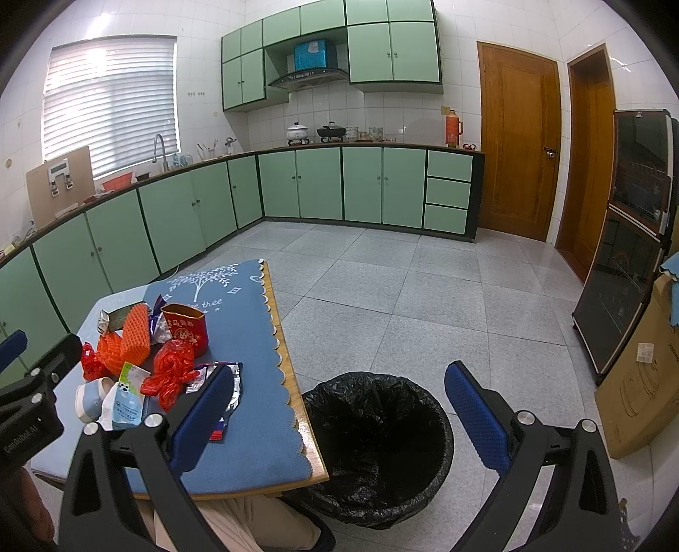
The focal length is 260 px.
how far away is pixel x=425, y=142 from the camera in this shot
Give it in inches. It's 86.3 inches away.
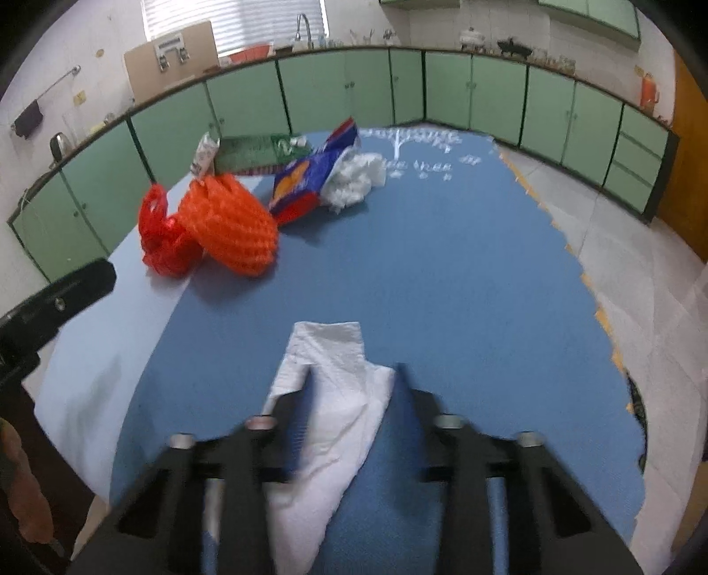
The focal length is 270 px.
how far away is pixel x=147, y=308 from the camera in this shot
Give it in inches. It's 7.3 inches away.
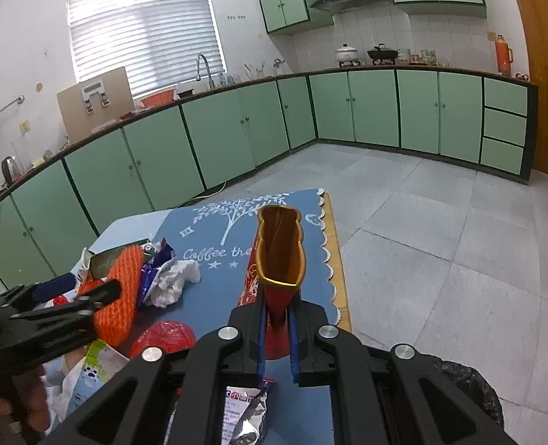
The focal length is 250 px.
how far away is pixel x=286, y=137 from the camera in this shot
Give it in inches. It's 87.7 inches away.
